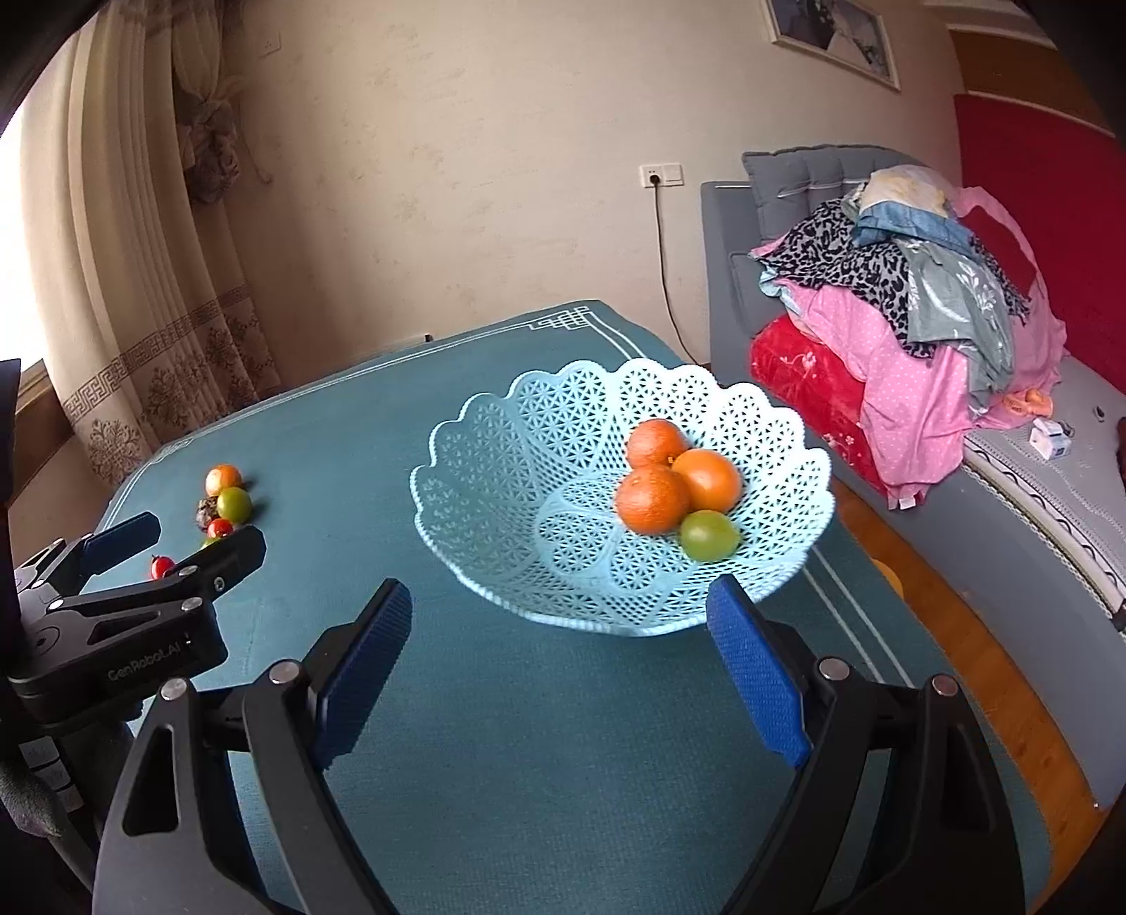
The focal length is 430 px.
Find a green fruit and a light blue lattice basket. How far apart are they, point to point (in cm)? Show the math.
Green fruit: pixel (709, 538), depth ≈ 20.1 cm
Light blue lattice basket: pixel (514, 497), depth ≈ 26.2 cm
Difference across the image ≈ 10.3 cm
Depth difference = 26.2 - 20.1 = 6.1 cm
Distance = √(difference across the image² + depth difference²) = √(10.3² + 6.1²) = 12.0 cm
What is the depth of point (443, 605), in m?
0.23
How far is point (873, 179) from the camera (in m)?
0.95
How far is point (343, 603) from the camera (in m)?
0.23
